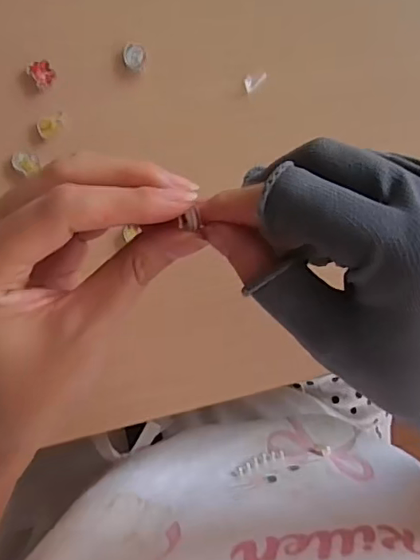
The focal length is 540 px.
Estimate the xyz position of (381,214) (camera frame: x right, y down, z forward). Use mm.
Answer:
(53, -21, 163)

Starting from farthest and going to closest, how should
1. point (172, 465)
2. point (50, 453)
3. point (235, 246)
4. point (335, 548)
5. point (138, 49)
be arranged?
point (50, 453), point (172, 465), point (138, 49), point (335, 548), point (235, 246)

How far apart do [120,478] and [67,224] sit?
18.7 cm

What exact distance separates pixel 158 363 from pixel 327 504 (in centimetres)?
11.2

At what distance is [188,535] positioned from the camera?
27.2 centimetres

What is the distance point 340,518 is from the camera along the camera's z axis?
27.1 centimetres

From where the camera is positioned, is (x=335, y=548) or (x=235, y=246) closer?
(x=235, y=246)

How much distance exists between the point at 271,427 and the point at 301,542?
120mm

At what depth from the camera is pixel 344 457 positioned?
336mm

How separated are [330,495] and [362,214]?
0.184 meters

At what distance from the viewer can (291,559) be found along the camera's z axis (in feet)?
0.800

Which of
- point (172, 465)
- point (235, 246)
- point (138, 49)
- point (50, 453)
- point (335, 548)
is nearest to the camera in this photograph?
point (235, 246)

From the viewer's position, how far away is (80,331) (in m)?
0.200

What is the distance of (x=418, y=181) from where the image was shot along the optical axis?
0.172 m

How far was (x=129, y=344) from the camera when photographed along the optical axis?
0.993ft

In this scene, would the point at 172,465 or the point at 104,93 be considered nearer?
the point at 104,93

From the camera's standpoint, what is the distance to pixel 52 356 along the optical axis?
20.0 cm

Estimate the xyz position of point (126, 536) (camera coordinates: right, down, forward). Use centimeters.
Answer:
(-4.0, 12.2, 27.9)

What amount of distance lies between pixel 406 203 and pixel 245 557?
17.1 centimetres

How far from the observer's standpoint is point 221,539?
0.866 feet

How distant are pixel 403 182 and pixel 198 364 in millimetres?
174

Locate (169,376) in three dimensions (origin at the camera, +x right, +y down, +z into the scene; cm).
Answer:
(-2.2, 5.3, 30.8)

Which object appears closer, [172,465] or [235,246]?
[235,246]
